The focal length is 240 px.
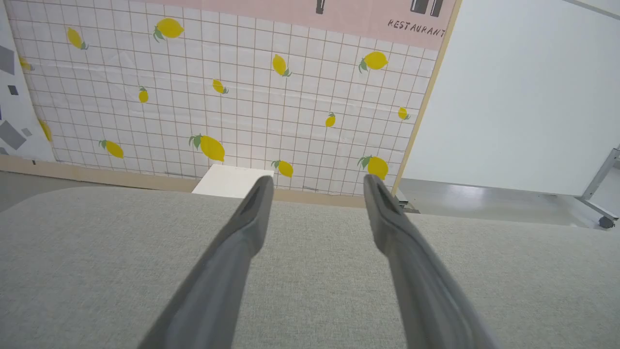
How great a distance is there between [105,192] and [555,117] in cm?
158.6

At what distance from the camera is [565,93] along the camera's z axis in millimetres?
968

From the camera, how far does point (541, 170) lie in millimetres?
1148

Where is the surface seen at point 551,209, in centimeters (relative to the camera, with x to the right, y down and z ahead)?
(130.4, 23.3, 121.2)

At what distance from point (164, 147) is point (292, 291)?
795 millimetres

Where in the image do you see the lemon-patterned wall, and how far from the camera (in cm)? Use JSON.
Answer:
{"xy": [218, 97], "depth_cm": 74.0}

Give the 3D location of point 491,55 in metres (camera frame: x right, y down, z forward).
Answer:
(0.708, -0.431, 0.891)

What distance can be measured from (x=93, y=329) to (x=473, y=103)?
1.24 m

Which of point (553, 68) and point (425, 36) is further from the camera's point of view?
point (553, 68)

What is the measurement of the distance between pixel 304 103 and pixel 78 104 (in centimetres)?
73.9

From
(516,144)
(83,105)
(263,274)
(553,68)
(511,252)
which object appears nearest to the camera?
(263,274)

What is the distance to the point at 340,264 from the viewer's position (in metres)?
0.25

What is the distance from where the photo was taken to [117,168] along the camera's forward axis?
85.4 centimetres

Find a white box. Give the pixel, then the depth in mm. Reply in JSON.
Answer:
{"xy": [232, 180], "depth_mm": 786}

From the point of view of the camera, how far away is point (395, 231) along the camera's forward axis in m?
0.08

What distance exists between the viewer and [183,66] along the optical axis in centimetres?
69.5

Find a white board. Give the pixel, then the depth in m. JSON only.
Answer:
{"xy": [522, 97], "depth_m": 0.970}

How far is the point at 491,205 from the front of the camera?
1.16m

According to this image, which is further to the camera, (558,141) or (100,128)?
(558,141)

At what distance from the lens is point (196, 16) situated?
25.01 inches
